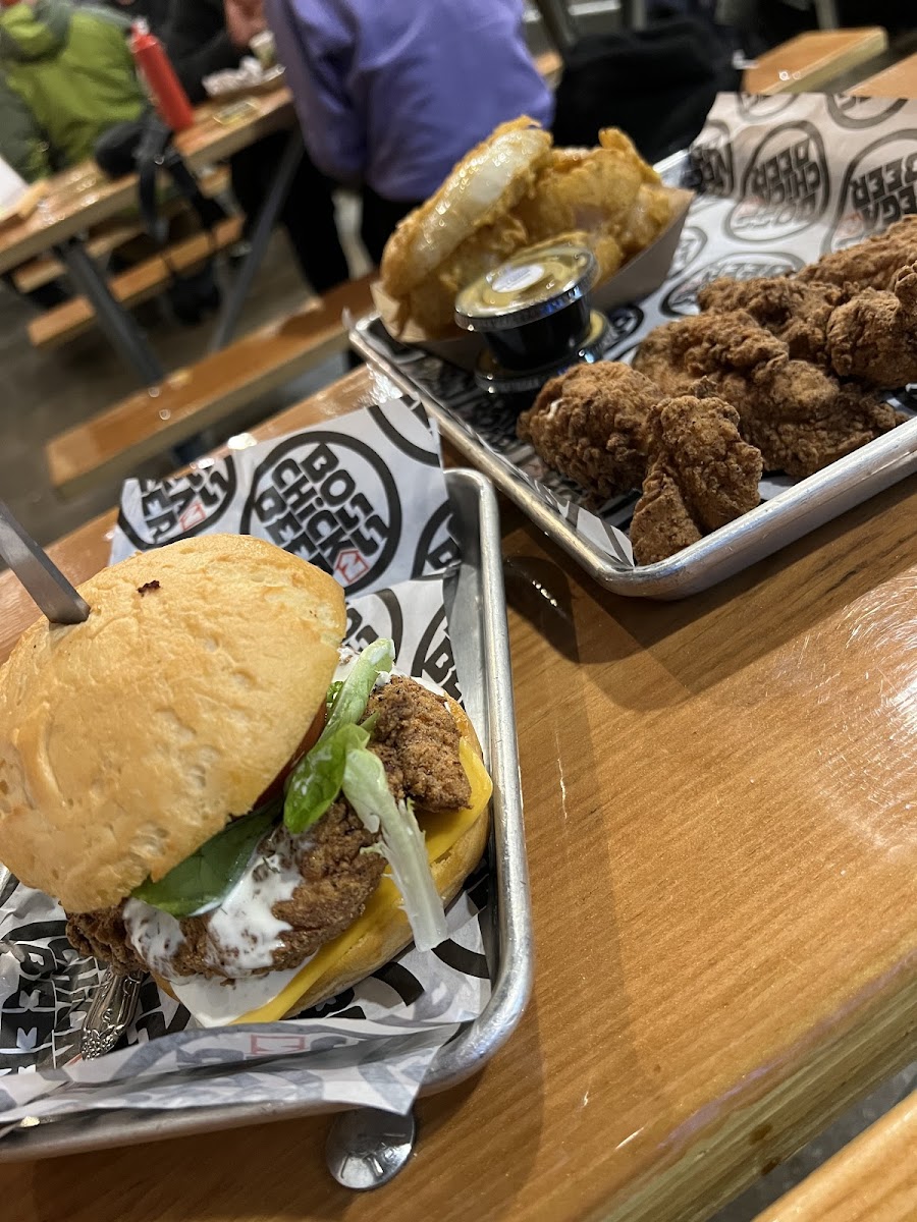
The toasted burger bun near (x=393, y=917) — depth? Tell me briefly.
Estimated at 0.331 m.
